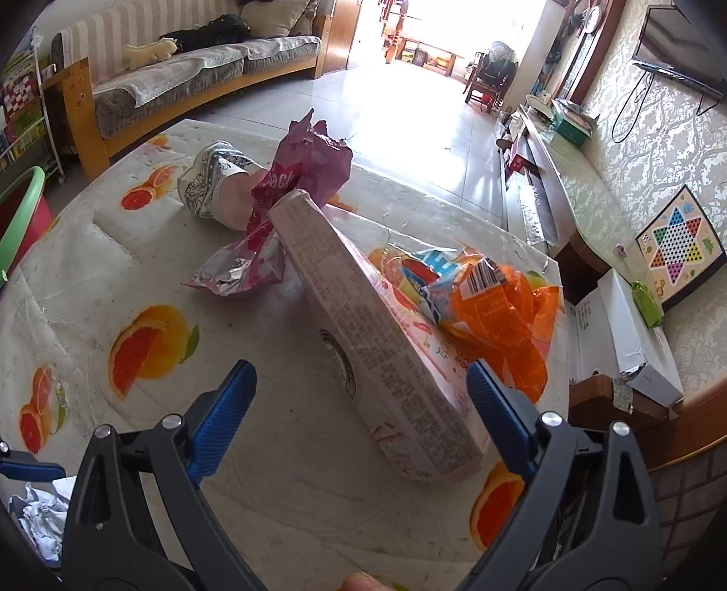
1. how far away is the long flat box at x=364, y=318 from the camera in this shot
113 millimeters
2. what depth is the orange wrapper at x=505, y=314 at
124 millimeters
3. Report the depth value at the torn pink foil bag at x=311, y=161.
172 millimeters
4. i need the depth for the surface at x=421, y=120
1629 millimeters
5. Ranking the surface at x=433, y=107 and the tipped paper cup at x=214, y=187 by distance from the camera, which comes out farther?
the surface at x=433, y=107
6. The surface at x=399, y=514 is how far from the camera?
111 millimeters
